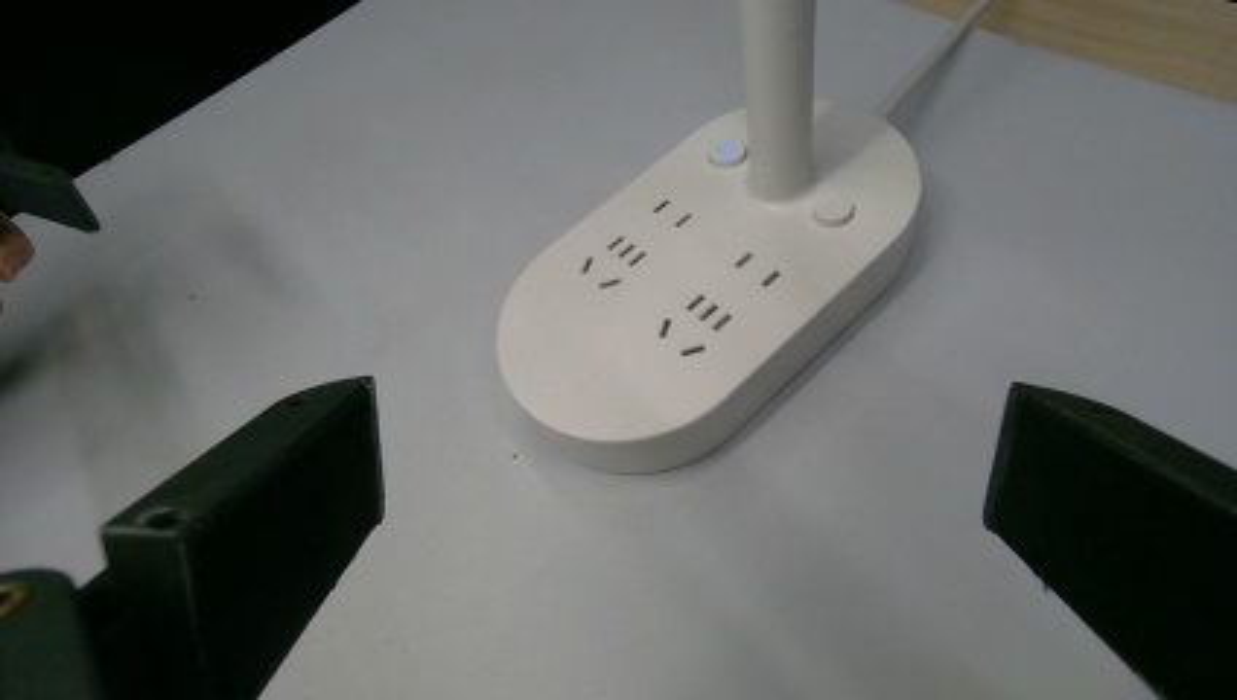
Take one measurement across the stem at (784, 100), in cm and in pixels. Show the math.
Real span ≈ 2.1 cm
Endpoints: (748, 100), (812, 100)
Apparent span = 812 − 748 = 64 px
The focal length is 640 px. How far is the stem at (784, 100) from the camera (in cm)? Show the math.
Depth = focal length × real span / apparent span = 640 × 2.1 / 64 = 21.0 cm
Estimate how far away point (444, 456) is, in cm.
24.8
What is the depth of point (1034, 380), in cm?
21.0
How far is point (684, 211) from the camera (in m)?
0.245
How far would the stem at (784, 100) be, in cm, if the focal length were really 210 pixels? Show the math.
Depth = focal length × real span / apparent span = 210 × 2.1 / 64 = 6.9 cm
